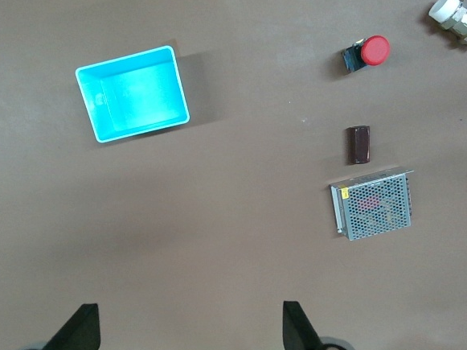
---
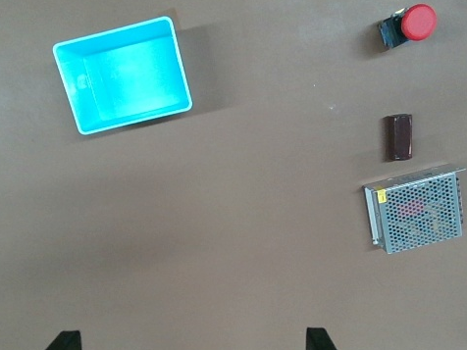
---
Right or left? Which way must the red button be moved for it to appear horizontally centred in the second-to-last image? left
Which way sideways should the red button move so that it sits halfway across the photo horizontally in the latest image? left
